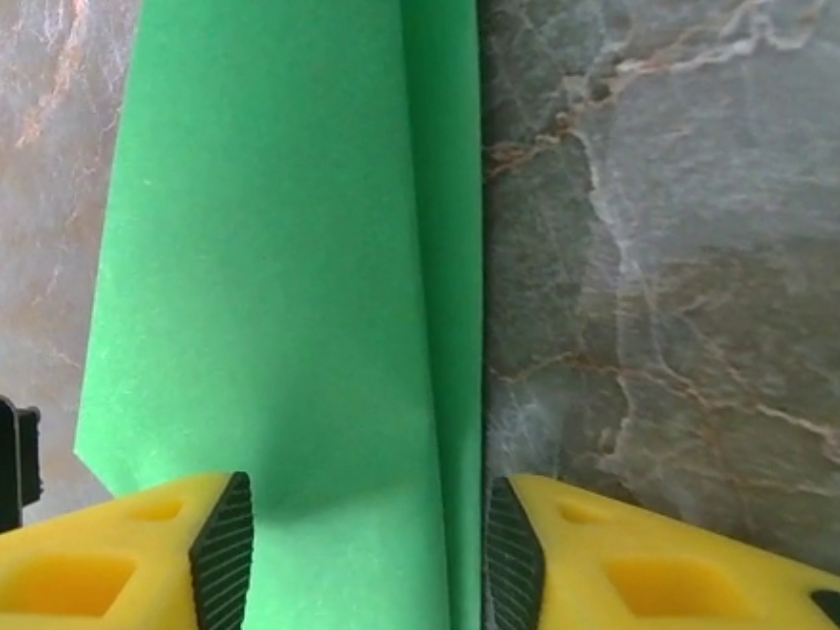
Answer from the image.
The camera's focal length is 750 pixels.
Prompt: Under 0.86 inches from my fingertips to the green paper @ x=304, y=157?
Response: no

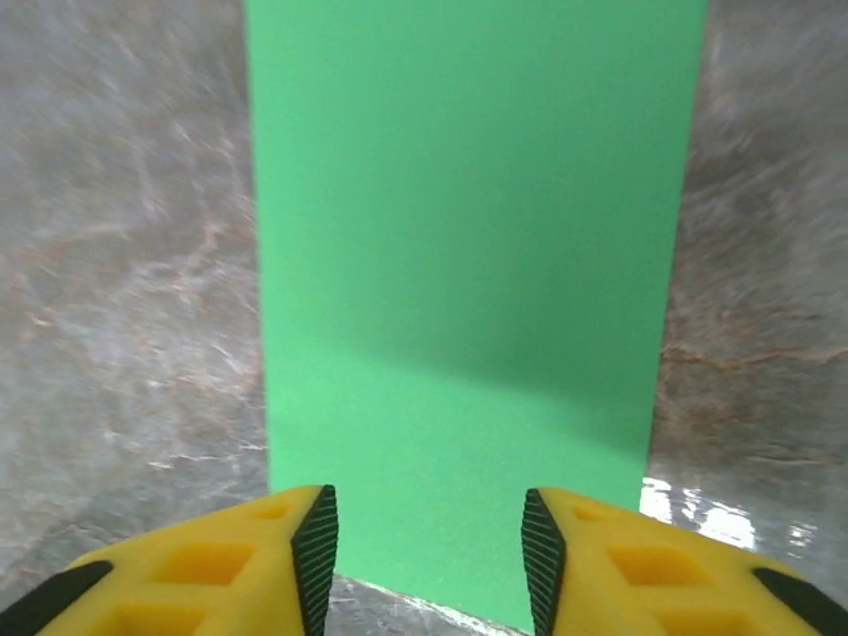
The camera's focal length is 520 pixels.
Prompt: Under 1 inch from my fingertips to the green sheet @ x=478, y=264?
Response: no

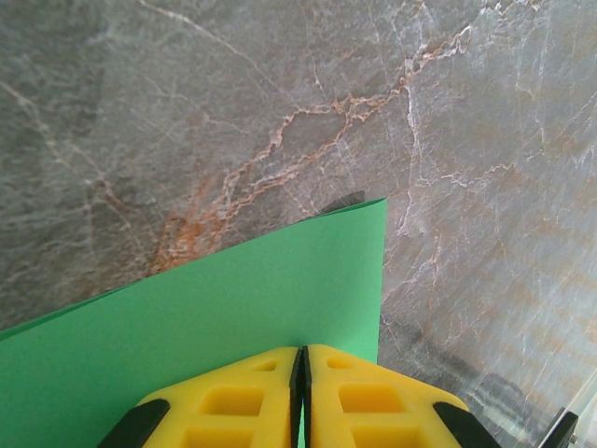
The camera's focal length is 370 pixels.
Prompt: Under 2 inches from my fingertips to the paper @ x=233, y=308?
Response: yes

